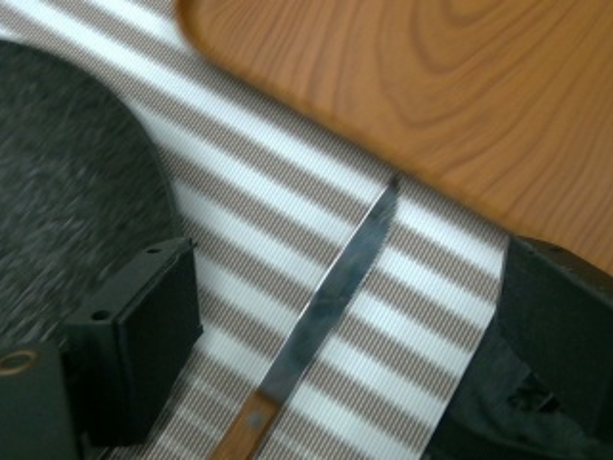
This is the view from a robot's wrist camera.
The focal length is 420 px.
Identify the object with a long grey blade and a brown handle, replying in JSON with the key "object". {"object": "knife"}
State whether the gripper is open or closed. The gripper is open.
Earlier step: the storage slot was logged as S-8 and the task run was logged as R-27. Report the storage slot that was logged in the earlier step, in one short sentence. The storage slot was logged as S-8.
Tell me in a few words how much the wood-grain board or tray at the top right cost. Can't tell from the photo.
Which is more close to camera, point (83,332) or point (445,309)? point (83,332)
Does point (98,100) sit beyond the 80 millimeters mark from the camera? (yes/no) yes
Point (587,275) closer than point (286,399)? (yes/no) yes
I'd like the distance from the camera to the knife at pixel (332,296). (Unit: mm) Leave out the unit. 183
